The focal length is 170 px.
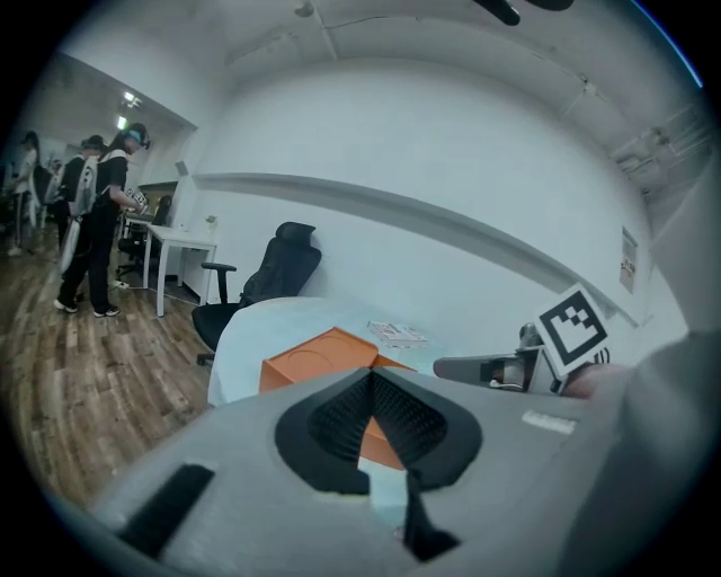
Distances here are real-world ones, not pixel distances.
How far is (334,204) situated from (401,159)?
0.56m

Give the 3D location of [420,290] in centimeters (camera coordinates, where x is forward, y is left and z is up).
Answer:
(106.6, -37.2, -2.3)

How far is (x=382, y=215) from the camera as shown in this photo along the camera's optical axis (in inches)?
43.23

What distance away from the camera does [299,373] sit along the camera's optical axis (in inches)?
10.12

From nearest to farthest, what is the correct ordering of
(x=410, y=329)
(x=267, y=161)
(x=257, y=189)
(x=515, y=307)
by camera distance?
(x=410, y=329) → (x=515, y=307) → (x=267, y=161) → (x=257, y=189)

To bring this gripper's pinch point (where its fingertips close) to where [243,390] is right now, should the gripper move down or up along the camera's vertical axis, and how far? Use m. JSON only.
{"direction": "down", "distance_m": 0.134}

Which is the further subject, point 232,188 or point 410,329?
point 232,188

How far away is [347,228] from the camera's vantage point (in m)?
1.15

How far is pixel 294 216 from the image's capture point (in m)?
1.23

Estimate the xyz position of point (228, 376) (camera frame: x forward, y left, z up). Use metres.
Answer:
(0.251, 0.257, -0.173)

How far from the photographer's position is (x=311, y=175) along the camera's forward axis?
1029 mm

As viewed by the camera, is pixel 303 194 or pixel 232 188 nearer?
pixel 303 194

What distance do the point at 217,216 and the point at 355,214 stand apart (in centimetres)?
156.5

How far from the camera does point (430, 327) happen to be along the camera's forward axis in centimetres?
106.1

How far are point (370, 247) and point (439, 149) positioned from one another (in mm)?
795

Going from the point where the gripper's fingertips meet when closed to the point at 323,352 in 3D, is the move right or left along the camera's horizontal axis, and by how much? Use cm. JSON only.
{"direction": "left", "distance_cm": 9.2}

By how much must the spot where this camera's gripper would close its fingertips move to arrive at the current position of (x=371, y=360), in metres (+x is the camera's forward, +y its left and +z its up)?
(0.262, -0.010, -0.116)

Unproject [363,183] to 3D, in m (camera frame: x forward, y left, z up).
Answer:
(0.962, -0.001, 0.645)

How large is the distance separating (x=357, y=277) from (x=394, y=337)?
58.1cm

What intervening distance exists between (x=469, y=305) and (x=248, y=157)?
2175 mm

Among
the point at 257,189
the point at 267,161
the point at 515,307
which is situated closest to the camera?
the point at 515,307

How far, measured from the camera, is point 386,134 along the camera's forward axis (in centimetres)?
90.6

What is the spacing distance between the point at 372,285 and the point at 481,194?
897mm

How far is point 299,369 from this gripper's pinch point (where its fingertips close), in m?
0.22

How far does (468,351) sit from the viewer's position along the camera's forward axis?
101.1cm

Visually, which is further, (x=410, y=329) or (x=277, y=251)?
(x=277, y=251)

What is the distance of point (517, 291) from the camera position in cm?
91.6
